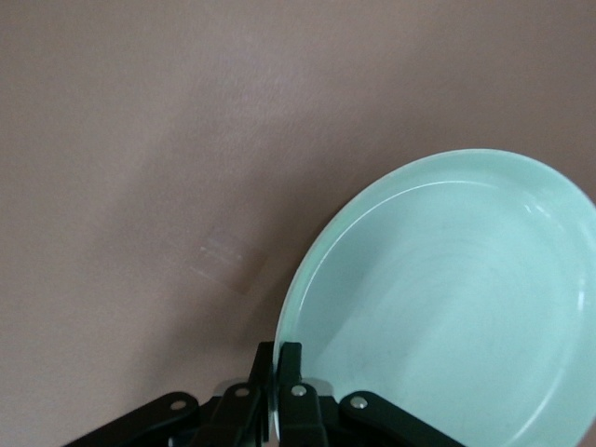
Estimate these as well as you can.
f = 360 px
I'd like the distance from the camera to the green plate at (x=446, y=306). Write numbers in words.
Seven inches.

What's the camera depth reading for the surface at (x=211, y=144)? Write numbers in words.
Six inches.

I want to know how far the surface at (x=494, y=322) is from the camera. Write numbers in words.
Seven inches.

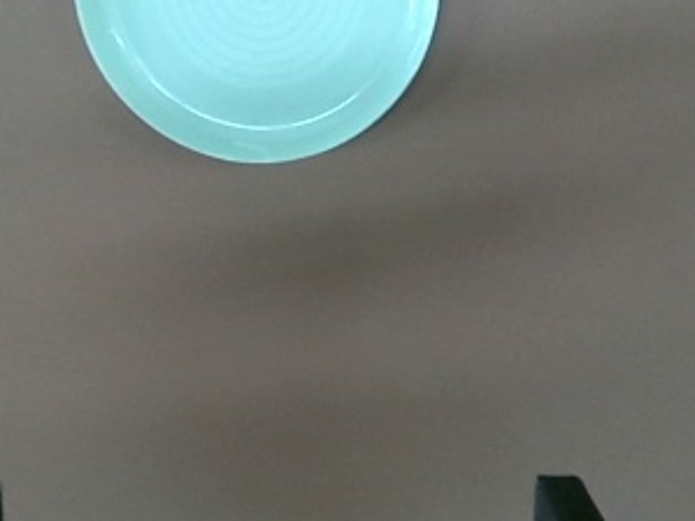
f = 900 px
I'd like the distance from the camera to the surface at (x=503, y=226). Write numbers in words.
Nineteen inches.

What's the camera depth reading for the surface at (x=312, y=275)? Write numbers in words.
Twenty inches.

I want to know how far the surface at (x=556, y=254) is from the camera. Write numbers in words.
Twenty inches.

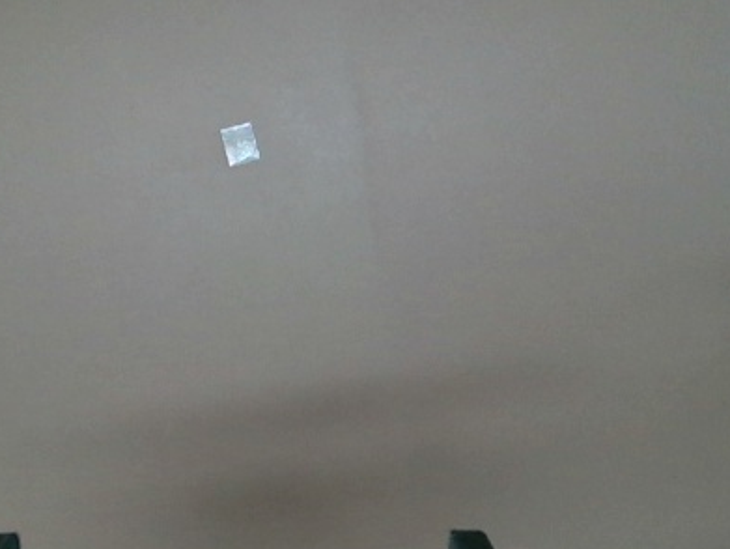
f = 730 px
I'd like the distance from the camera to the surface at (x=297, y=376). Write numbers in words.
Twenty-two inches.

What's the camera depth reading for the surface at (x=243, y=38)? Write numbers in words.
Twenty-two inches.

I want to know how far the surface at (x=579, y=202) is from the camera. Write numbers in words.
Twenty-three inches.

